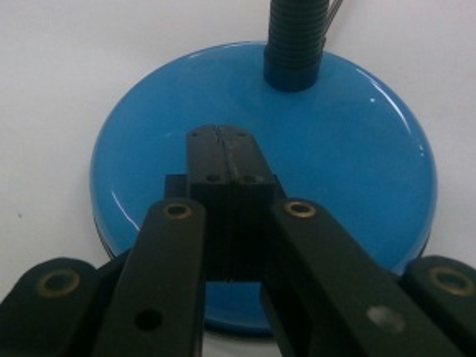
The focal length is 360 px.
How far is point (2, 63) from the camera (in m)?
0.235
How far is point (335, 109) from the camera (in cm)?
14.7
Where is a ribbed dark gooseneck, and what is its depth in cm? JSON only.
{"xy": [297, 18], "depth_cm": 13.3}
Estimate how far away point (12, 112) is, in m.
0.204
